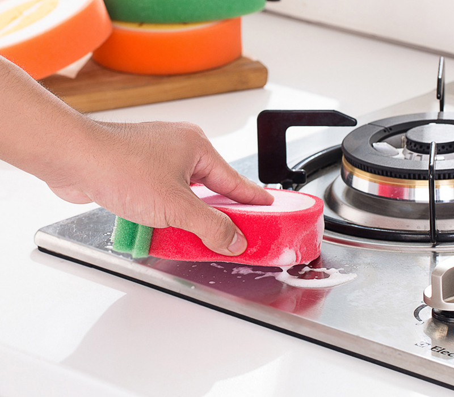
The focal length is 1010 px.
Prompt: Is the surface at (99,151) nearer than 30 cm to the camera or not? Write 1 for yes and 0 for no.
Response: 0

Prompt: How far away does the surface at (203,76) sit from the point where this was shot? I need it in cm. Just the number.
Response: 95.6

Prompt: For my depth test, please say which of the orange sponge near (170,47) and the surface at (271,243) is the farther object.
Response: orange sponge near (170,47)

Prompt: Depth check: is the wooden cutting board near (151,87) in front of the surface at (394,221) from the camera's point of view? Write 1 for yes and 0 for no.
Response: 0

